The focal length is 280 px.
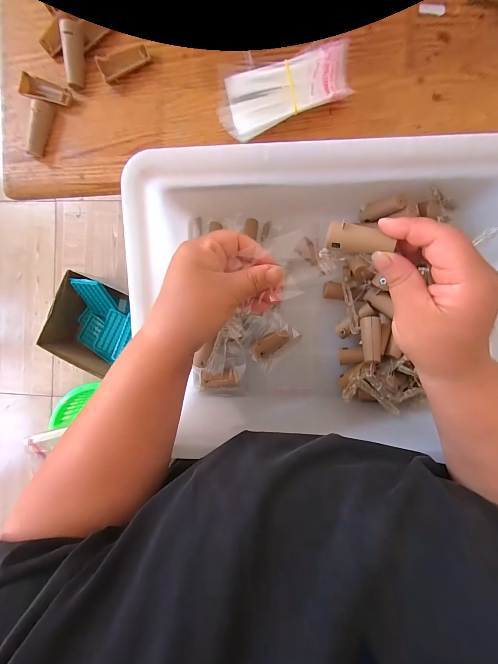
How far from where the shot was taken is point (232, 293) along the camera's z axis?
224 millimetres

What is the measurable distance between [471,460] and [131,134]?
0.421 metres

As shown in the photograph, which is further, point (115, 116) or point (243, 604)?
point (115, 116)

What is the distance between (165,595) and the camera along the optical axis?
140mm

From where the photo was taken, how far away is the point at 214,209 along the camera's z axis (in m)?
0.344

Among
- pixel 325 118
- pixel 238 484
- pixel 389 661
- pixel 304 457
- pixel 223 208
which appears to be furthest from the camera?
pixel 223 208

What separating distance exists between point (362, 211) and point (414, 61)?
0.129 m

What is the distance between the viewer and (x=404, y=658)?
12.5cm

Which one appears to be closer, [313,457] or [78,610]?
[78,610]

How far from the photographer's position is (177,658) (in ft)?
0.397

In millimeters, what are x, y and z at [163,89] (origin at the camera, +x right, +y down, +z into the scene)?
(-85, -240, 277)

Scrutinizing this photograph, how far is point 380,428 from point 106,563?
0.285 metres

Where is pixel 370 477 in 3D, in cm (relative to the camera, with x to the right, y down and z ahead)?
(8.3, 10.0, 19.1)

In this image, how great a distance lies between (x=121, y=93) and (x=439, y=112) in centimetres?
30.6

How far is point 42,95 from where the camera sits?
0.928 feet

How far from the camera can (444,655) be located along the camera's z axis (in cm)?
12.7

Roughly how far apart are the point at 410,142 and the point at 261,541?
30.5cm

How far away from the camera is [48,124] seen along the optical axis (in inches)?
11.07

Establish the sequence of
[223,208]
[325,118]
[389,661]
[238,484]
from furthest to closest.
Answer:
1. [223,208]
2. [325,118]
3. [238,484]
4. [389,661]

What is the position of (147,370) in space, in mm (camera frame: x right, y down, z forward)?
(-76, 28, 209)

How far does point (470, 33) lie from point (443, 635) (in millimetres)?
440

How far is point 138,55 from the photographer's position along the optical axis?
0.888ft

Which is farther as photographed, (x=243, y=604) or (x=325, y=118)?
(x=325, y=118)
